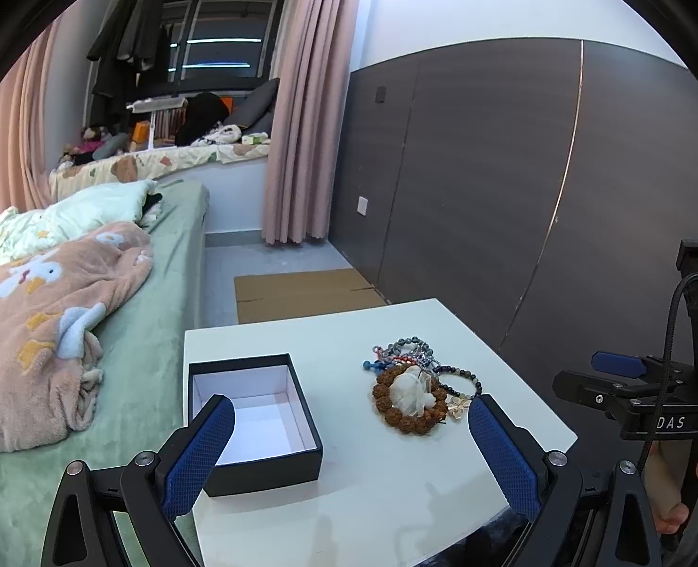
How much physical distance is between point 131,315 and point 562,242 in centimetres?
92.0

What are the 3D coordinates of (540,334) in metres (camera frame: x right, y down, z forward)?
(0.512, 0.123, 0.645)

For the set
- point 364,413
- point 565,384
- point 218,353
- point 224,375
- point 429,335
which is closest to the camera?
point 565,384

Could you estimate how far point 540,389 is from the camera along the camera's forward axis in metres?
0.635

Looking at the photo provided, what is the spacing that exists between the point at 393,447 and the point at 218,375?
192 mm

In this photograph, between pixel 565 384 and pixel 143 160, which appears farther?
pixel 143 160

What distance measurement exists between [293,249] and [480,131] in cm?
132.0

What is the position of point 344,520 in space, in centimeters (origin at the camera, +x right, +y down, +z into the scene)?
(-0.4, 19.5, 18.2)

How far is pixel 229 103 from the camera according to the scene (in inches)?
75.20

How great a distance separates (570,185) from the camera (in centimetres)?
53.1

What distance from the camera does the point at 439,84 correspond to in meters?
0.884

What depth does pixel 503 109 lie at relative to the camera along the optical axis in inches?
26.28

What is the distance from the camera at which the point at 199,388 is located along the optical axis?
25.2 cm

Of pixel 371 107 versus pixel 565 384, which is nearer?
pixel 565 384

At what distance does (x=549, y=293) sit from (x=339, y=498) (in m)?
0.694

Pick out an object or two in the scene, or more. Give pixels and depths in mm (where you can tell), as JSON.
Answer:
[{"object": "small white table", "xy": [371, 479], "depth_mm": 222}, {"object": "pink blanket", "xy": [41, 324]}, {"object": "open black box", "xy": [257, 418], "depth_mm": 264}, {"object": "brown seed-bead bracelet", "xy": [394, 416]}, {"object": "dark panelled wall", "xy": [512, 174], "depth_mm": 693}]

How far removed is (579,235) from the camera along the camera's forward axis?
0.529 meters

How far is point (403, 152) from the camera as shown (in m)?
1.145
